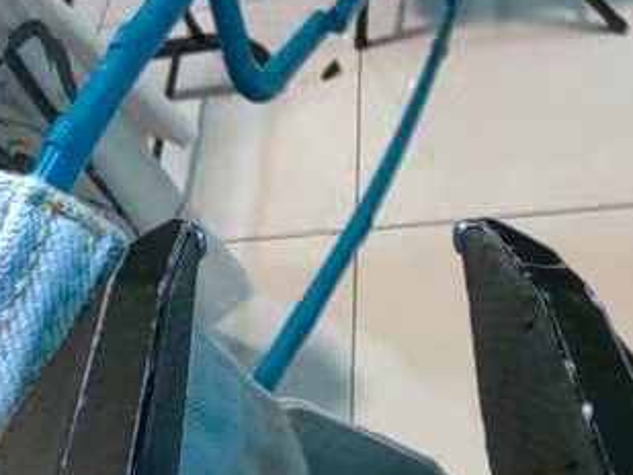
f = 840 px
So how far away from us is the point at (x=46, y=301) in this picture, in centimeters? 9.4 centimeters
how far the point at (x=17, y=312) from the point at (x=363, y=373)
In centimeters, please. 96.8 centimeters
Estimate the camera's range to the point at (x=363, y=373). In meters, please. 1.044 meters
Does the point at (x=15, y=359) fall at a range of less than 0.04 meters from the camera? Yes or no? No
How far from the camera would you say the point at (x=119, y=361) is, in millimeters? 79 millimeters
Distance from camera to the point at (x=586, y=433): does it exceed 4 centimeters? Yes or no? Yes
